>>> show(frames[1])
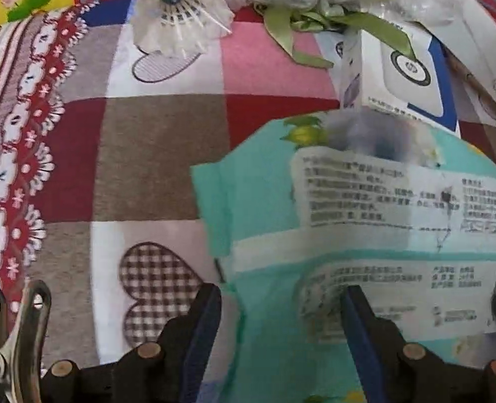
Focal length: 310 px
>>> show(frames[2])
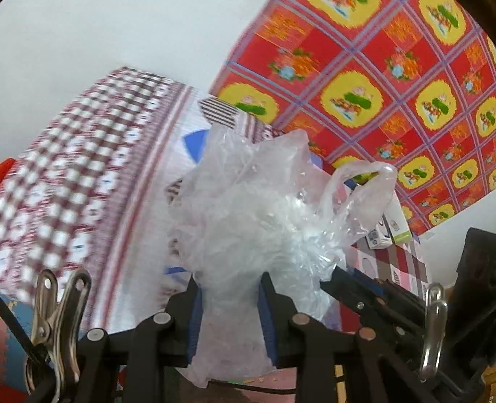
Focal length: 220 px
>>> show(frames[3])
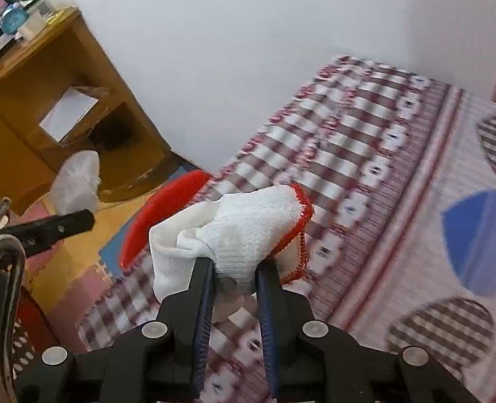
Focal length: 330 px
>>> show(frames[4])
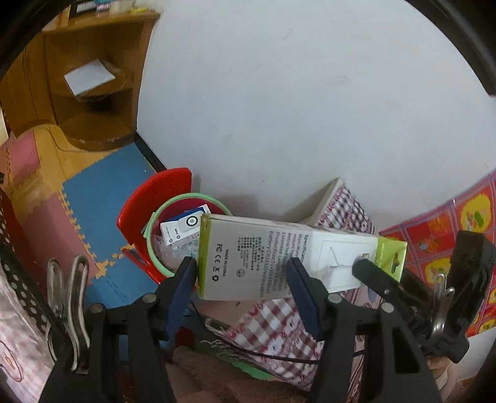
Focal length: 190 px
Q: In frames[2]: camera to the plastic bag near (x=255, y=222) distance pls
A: 11.6 cm
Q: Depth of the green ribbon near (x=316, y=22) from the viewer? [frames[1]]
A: 20.2 cm
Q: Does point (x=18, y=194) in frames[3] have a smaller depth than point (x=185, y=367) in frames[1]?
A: no
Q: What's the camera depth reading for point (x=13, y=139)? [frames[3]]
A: 115.6 cm
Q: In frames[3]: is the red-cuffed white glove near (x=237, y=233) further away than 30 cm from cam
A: no
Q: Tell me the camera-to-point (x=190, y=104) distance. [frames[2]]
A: 32.8 cm
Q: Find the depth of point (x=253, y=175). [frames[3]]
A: 27.7 cm
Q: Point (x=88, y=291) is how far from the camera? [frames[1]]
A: 13.0 cm
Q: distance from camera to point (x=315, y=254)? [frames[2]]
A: 12.0 cm
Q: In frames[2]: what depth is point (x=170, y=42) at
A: 28.8 cm
